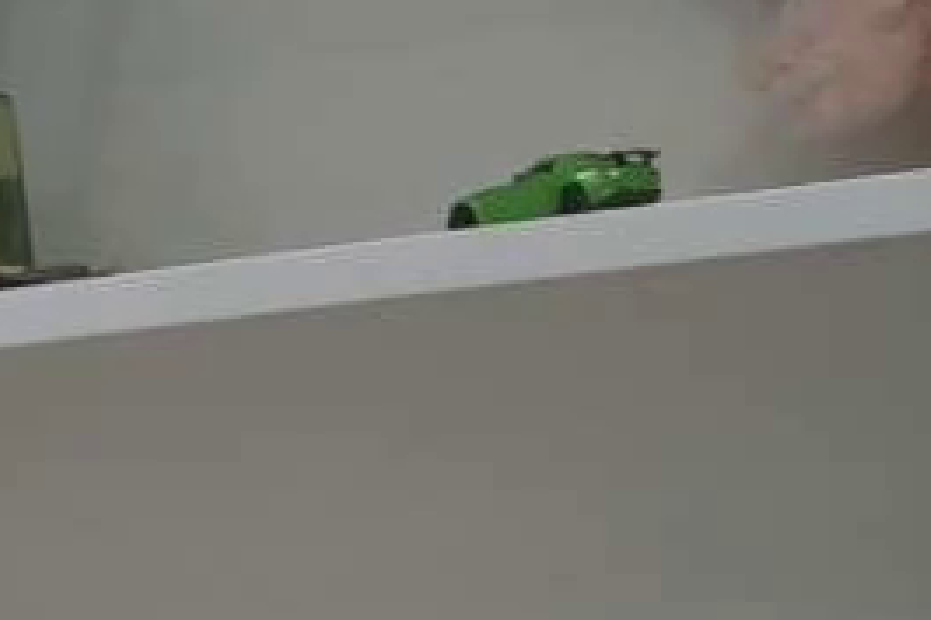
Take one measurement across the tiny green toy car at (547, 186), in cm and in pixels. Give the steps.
Actual span ≈ 7.2 cm
Endpoints: (460, 199), (657, 171)
Span in pixels = √((657 − 460)² + (199 − 171)²) = 199 px
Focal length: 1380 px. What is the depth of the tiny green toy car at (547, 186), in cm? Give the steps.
Depth = focal length × actual span / span in pixels = 1380 × 7.2 / 199 = 49.9 cm
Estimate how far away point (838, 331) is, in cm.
64.2
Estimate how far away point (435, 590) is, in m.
0.684
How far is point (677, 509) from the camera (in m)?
0.664
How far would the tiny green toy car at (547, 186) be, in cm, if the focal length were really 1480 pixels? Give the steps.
Depth = focal length × actual span / span in pixels = 1480 × 7.2 / 199 = 53.5 cm
